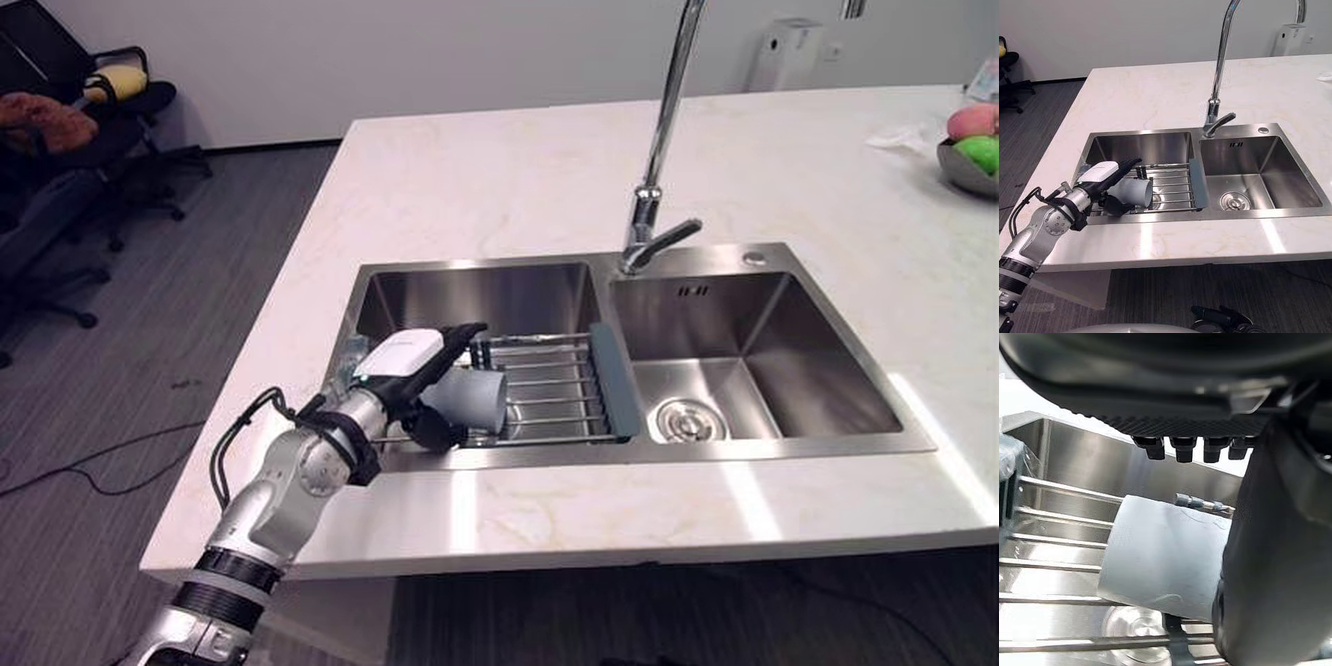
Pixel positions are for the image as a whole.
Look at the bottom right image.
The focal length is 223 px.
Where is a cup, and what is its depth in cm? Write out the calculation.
Position in the image: (1166, 562)
Opposite edges: (1152, 608), (1174, 505)
Size in the image = √((1174 − 1152)² + (608 − 505)²) = 105 px
Physical size ≈ 7.2 cm
Distance from the camera = focal length × physical size / size in the image = 223 × 7.2 / 105 = 15.3 cm
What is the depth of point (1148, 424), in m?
0.074
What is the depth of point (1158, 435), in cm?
8.7
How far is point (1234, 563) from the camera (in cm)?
7.1
